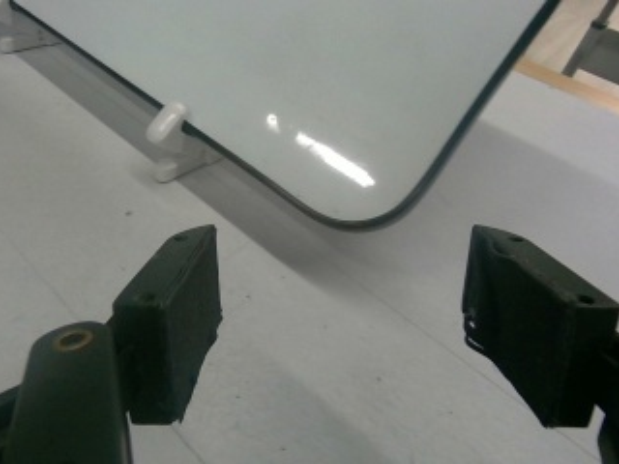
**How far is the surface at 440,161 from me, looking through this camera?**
16.0 centimetres

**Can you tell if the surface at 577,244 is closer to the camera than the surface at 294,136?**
No

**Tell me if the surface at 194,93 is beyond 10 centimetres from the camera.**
Yes

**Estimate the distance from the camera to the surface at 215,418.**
14.1 centimetres

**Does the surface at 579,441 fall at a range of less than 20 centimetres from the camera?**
Yes

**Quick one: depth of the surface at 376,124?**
17.0 centimetres

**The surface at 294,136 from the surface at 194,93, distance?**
5.9 centimetres

